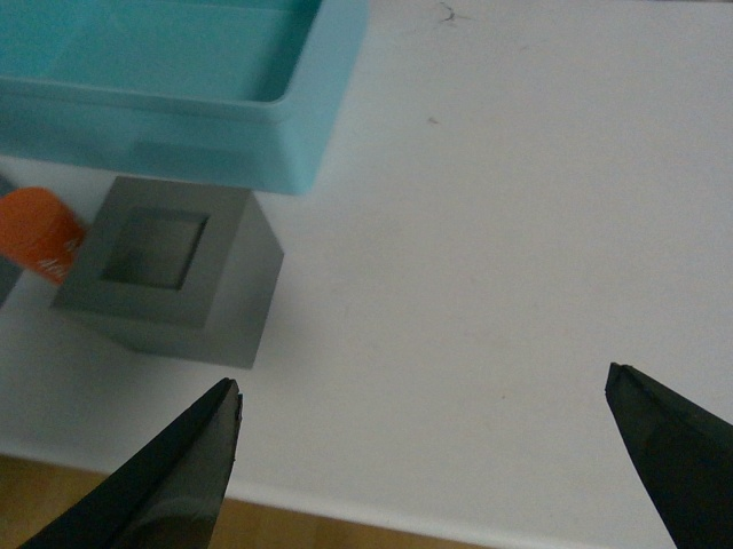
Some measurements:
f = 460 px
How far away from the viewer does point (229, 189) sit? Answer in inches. 10.8in.
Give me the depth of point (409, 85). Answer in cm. 41.8cm.
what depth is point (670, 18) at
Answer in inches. 17.1in.
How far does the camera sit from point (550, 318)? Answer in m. 0.313m.
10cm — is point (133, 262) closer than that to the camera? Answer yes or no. No.
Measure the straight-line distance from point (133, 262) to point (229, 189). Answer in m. 0.070m.
